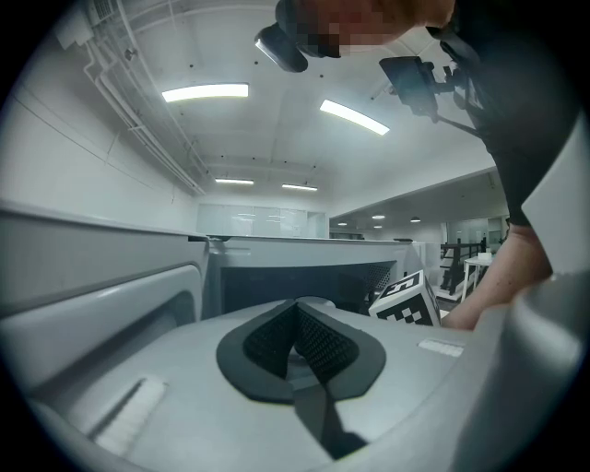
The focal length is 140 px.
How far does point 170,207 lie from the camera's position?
133.78 inches

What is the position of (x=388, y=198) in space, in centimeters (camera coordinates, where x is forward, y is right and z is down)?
(334.3, 254.5, -97.4)

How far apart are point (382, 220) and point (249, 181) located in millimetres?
6415

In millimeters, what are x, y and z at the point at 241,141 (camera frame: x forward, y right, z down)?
(3522, -1611, -2747)

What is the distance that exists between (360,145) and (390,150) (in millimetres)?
900

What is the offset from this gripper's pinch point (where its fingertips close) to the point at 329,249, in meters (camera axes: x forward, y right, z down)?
(0.079, 0.039, -0.032)

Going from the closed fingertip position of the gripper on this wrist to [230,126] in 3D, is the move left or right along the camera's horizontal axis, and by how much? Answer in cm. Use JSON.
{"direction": "left", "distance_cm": 170.5}

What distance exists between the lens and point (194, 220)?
4918 millimetres

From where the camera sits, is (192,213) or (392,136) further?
(192,213)

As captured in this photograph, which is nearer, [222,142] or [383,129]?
[383,129]

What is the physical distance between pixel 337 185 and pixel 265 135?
141.38 inches

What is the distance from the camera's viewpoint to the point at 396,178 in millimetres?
2993

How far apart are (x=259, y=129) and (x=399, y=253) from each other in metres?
4.157

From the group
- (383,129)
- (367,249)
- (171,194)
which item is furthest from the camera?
(171,194)

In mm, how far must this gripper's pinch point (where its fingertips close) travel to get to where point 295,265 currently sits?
64

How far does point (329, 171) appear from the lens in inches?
209.64

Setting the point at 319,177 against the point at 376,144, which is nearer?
the point at 376,144

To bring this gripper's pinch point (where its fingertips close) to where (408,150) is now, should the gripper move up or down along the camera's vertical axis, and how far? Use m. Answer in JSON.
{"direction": "up", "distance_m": 2.038}

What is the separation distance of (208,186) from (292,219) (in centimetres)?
391.7

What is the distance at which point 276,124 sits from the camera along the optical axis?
2.958 m

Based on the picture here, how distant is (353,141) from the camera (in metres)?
3.381

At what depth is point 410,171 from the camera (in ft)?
8.446

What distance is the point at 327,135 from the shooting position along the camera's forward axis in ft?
10.716

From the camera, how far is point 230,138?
3361mm

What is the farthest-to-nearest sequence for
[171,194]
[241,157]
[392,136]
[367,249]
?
[241,157], [171,194], [392,136], [367,249]

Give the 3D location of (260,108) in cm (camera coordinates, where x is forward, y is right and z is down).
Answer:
(240.1, -77.4, -278.1)

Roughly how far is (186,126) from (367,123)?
4238 millimetres
